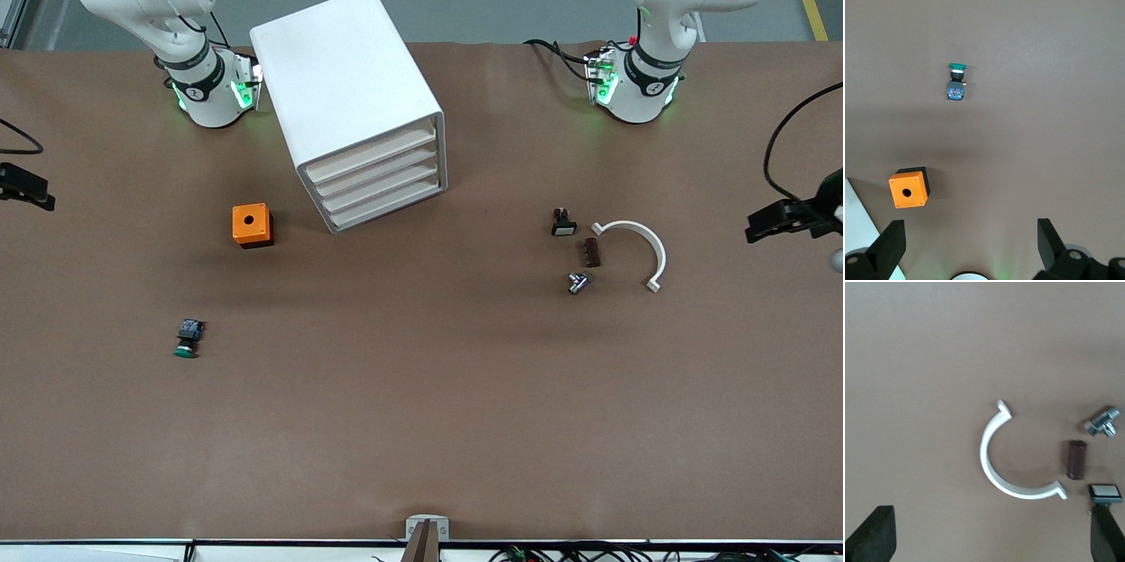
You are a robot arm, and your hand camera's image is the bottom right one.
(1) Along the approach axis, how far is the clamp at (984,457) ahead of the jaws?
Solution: 15 in along the approach axis.
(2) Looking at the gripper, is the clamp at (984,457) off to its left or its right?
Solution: I'm going with left.
